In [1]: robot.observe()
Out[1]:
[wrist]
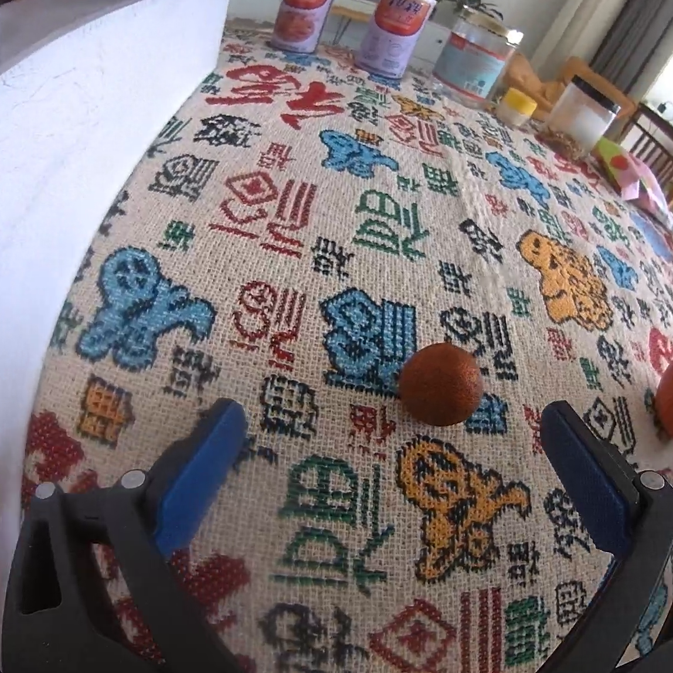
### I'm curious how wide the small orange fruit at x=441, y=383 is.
Around 1.2 inches.

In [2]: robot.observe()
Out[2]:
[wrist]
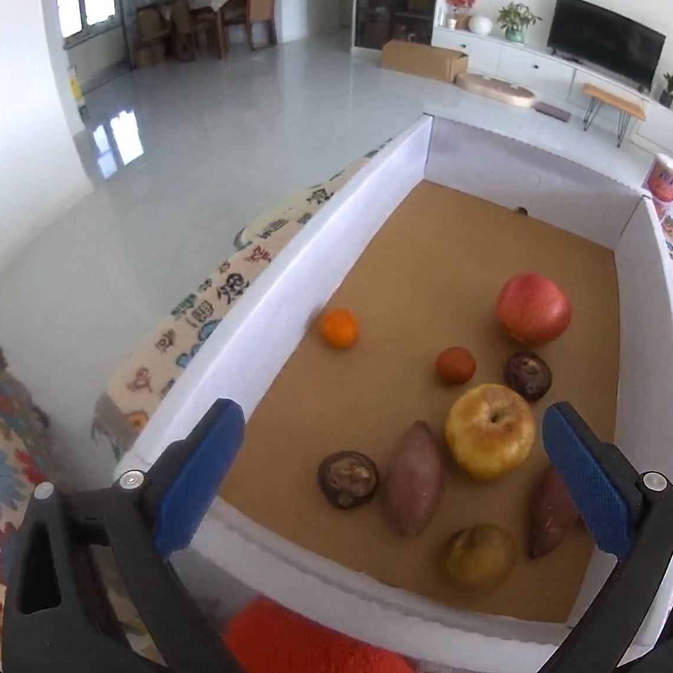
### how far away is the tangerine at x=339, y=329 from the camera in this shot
Around 11.5 inches.

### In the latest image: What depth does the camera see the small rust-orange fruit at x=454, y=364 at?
Around 10.7 inches.

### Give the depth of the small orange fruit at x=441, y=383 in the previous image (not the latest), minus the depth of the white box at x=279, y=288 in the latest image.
-4.1 inches.

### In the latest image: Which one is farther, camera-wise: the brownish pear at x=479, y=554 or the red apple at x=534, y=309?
The red apple.

